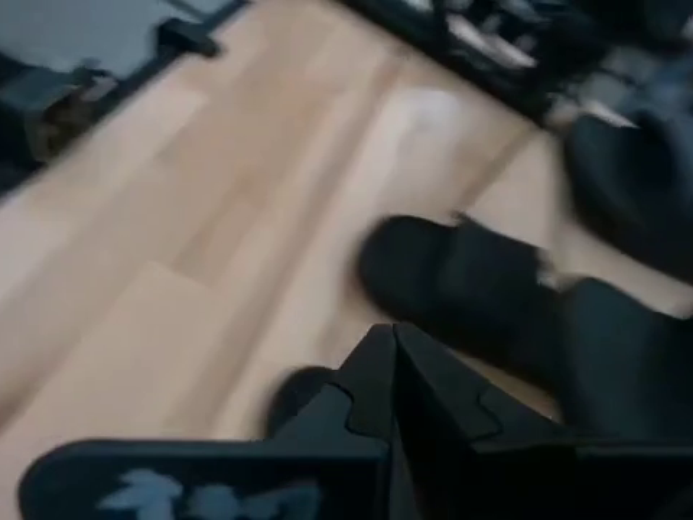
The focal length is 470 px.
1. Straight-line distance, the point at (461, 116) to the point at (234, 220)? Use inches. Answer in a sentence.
distance from the point at (461, 116) to the point at (234, 220) is roughly 13.2 inches
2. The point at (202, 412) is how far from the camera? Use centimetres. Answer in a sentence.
The estimated depth of the point at (202, 412) from the camera is 26.7 centimetres.
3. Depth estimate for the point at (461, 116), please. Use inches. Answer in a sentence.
The point at (461, 116) lies at roughly 21.8 inches from the camera.
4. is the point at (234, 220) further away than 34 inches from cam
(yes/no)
no
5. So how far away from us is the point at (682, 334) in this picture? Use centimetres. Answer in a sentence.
From the lens, the point at (682, 334) is about 19.7 centimetres away.
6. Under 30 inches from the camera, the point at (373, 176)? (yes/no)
yes
